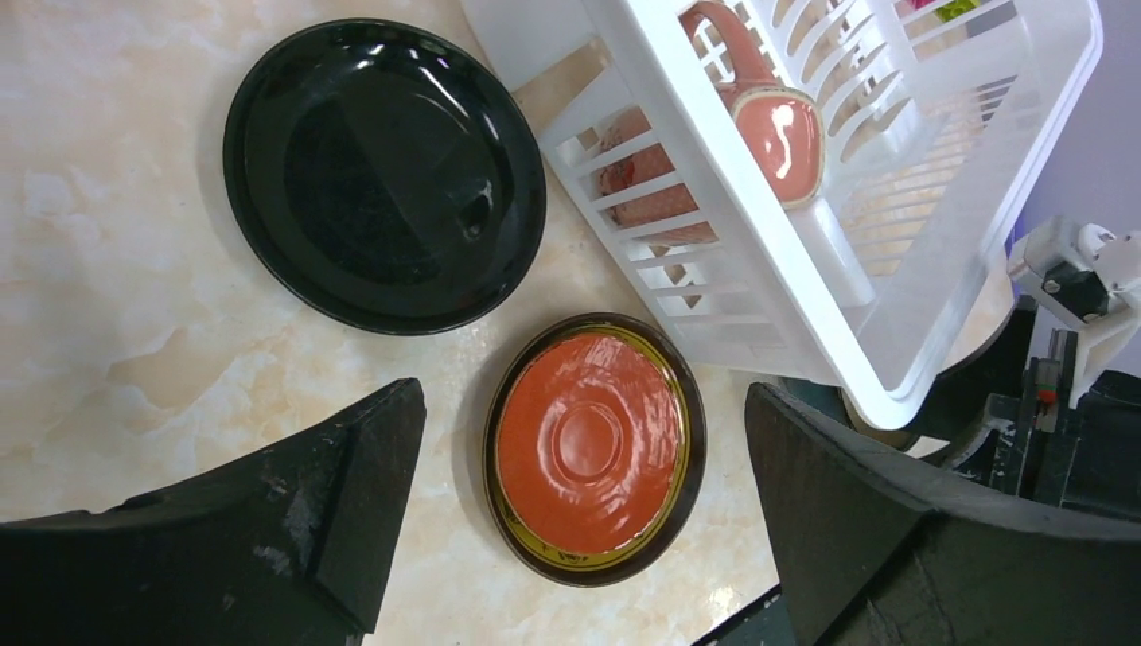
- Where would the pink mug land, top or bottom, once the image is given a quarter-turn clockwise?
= bottom
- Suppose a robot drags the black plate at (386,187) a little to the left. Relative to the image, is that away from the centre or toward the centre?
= away from the centre
